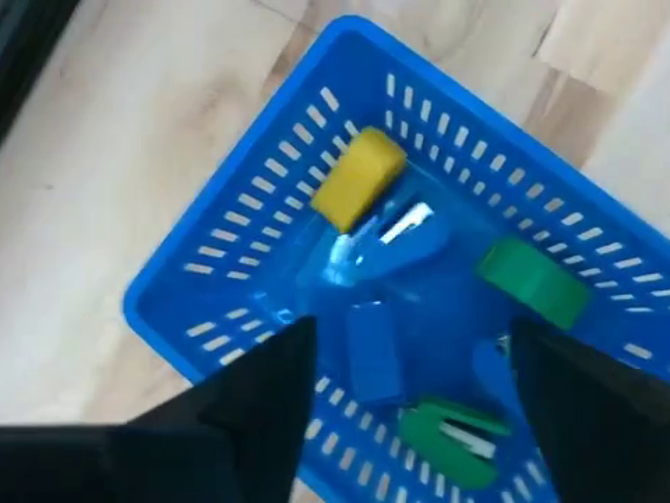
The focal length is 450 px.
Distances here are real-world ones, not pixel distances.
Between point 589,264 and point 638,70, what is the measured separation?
0.08m

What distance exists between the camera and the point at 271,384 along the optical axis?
7.2 cm

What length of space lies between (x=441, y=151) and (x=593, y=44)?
0.270ft

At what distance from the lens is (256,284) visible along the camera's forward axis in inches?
7.21

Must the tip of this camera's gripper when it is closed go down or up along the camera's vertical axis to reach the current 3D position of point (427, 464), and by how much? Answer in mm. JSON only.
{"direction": "down", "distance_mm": 63}

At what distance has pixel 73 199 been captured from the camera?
212 millimetres

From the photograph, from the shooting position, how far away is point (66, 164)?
0.21 m

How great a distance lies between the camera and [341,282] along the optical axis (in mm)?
182

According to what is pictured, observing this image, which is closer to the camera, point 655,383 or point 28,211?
point 655,383

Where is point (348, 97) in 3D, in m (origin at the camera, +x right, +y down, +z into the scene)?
(0.005, -0.050, 0.148)

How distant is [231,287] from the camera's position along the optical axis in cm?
17.1

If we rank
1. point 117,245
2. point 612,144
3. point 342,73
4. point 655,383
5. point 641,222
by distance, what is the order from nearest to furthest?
point 655,383, point 641,222, point 342,73, point 612,144, point 117,245

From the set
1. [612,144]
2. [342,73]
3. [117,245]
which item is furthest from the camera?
[117,245]

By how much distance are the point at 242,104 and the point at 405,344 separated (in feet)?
0.40

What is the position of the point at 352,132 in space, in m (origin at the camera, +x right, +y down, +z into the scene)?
(0.007, -0.043, 0.164)

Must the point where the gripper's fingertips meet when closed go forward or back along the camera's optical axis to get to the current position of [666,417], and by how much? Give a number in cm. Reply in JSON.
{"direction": "back", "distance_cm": 5.2}

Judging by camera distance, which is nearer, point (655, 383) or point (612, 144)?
point (655, 383)

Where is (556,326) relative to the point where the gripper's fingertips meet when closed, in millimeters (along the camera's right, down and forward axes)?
(56, 6, 41)

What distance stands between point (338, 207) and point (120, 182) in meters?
0.10

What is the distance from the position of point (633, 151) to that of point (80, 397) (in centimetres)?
25.2

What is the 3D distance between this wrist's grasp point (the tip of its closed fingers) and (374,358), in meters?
0.07

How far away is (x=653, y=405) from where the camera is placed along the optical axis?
0.195 feet

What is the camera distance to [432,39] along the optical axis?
0.18 meters

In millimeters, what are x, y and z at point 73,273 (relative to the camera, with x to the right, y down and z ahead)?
(-116, 10, 211)

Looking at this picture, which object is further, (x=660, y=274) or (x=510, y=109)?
(x=510, y=109)

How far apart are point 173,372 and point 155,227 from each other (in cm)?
6.3

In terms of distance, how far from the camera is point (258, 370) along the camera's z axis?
0.08 m
